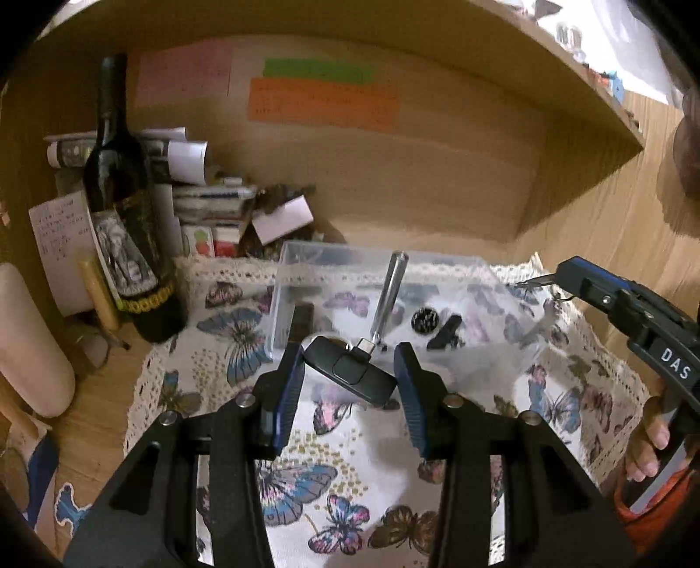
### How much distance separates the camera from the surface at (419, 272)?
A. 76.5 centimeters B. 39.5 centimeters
B. 39.5 centimeters

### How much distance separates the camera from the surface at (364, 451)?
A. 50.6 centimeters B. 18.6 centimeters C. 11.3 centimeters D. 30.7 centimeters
B. 18.6 centimeters

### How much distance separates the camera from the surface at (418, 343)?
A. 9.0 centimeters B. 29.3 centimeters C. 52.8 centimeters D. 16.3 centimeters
B. 29.3 centimeters

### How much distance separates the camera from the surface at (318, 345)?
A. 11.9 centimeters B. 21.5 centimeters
A. 11.9 centimeters

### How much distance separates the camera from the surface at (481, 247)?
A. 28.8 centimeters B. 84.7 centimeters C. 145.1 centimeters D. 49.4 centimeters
D. 49.4 centimeters

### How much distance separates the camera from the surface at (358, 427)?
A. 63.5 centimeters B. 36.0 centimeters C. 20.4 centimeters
C. 20.4 centimeters

